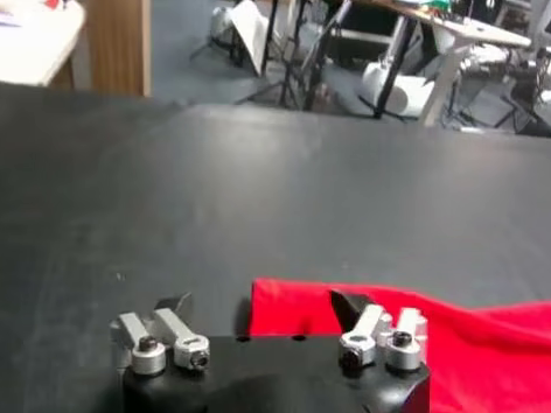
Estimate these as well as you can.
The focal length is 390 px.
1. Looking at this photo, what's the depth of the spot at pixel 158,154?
approximately 37.4 cm
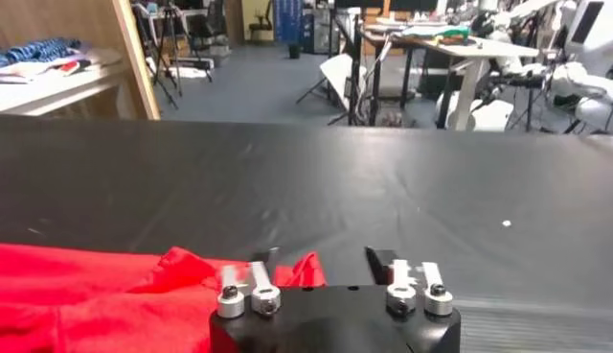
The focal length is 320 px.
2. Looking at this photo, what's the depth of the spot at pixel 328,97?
approximately 334.5 cm
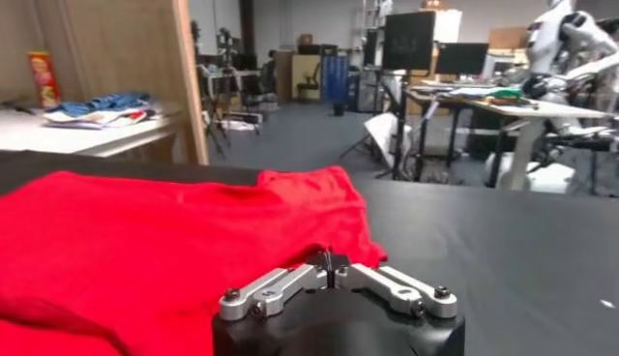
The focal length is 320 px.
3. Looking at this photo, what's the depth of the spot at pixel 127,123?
approximately 94.2 cm
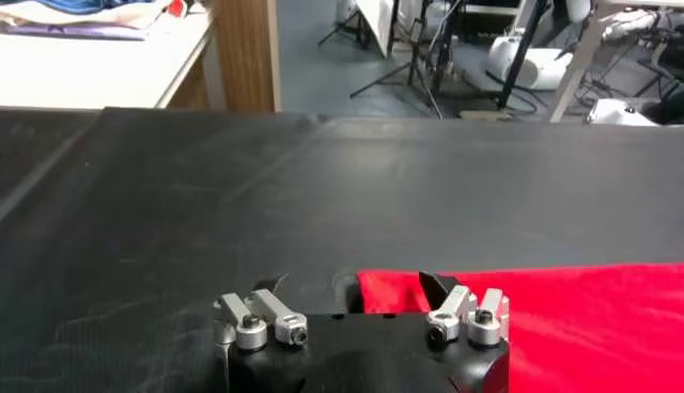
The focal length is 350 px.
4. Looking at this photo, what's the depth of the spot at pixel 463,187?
approximately 31.5 cm
